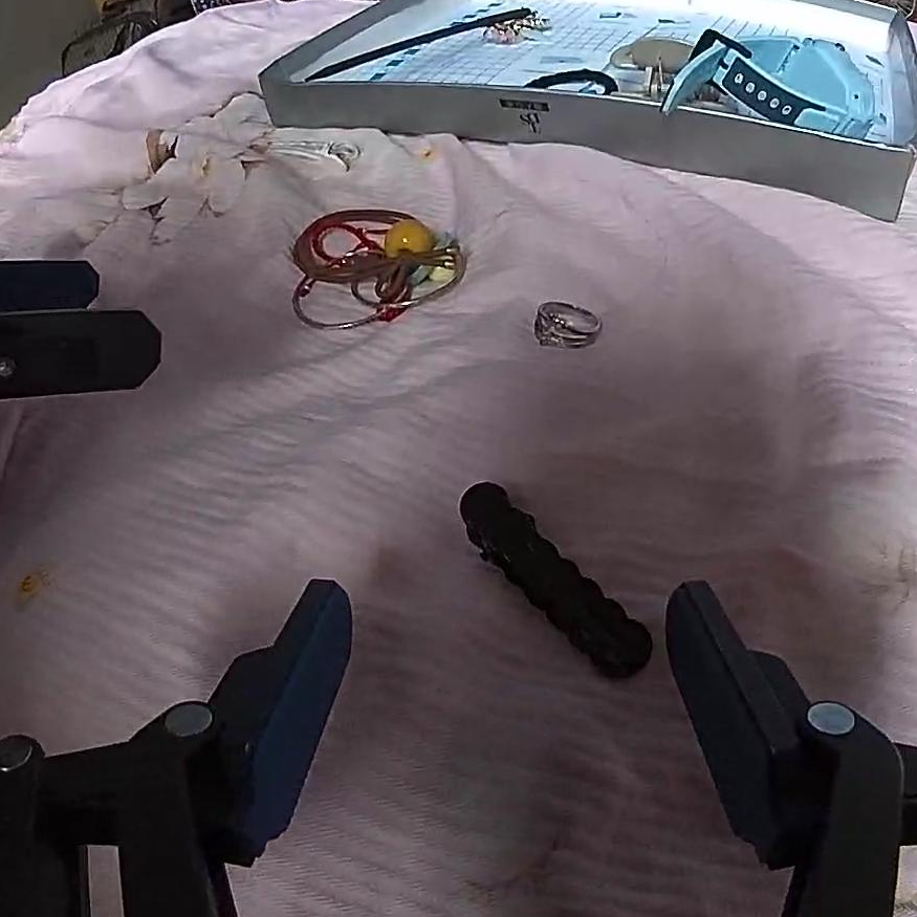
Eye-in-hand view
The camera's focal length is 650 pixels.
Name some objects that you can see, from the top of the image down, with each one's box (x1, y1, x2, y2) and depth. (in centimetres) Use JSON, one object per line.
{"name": "light blue watch", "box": [662, 29, 877, 139], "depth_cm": 22.2}
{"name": "silver ring", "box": [534, 301, 602, 349], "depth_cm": 19.9}

